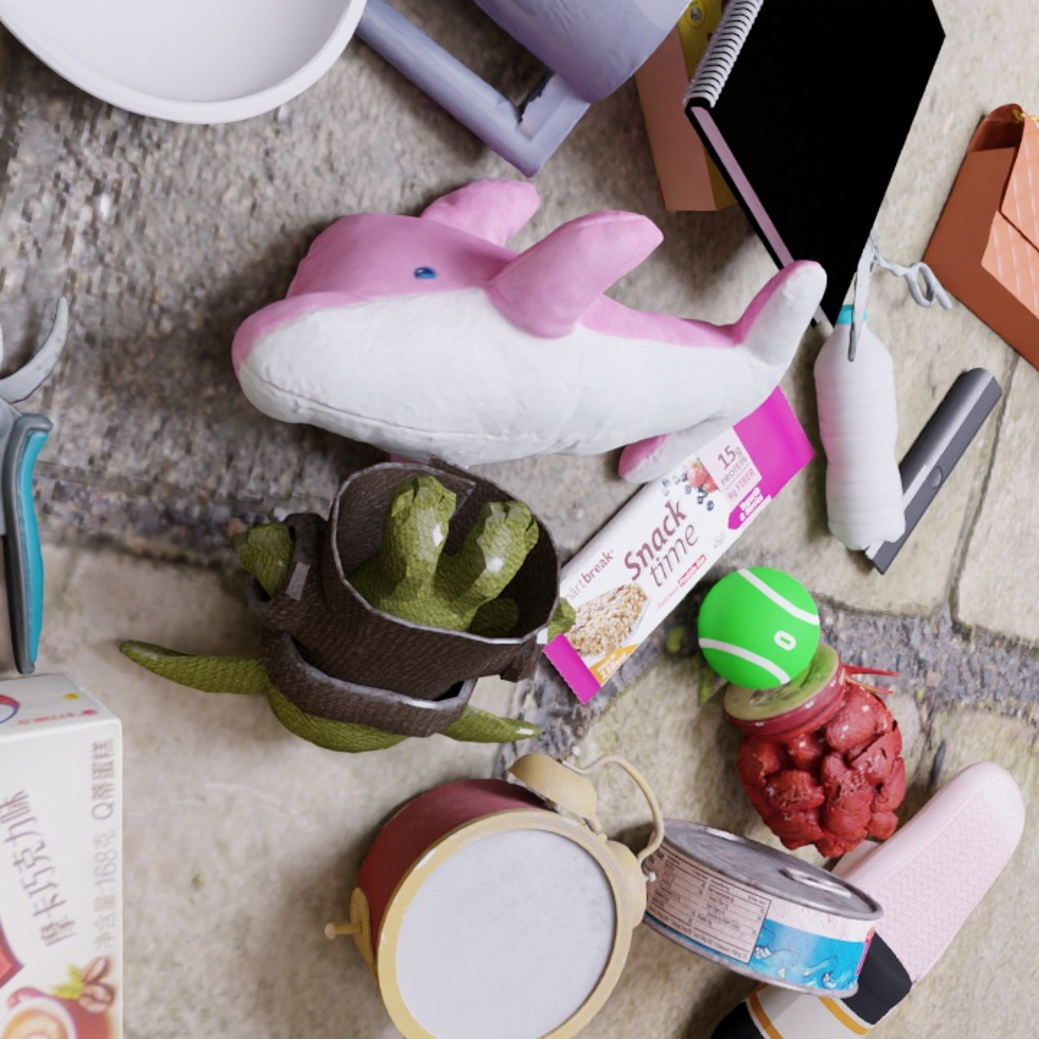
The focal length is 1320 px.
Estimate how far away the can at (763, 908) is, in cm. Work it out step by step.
Endpoints: (643, 865), (867, 948)
Real span ≈ 12.6 cm
Span in the image = √((867 - 643)² + (948 - 865)²) = 239 px
Distance from the camera = focal length · real span / span in the image = 1320 · 12.6 / 239 = 69.6 cm
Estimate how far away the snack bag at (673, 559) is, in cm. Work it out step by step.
Endpoints: (788, 402), (550, 664)
Real span ≈ 18.5 cm
Span in the image = √((788 - 550)² + (664 - 402)²) = 354 px
Distance from the camera = focal length · real span / span in the image = 1320 · 18.5 / 354 = 69.0 cm
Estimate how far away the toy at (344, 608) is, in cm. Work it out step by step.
Endpoints: (119, 646), (569, 611)
Real span ≈ 18.1 cm
Span in the image = √((569 - 119)² + (646 - 611)²) = 451 px
Distance from the camera = focal length · real span / span in the image = 1320 · 18.1 / 451 = 53.0 cm
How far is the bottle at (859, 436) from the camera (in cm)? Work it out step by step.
Endpoints: (846, 319), (866, 549)
Real span ≈ 13.0 cm
Span in the image = √((866 - 846)² + (549 - 319)²) = 231 px
Distance from the camera = focal length · real span / span in the image = 1320 · 13.0 / 231 = 74.3 cm
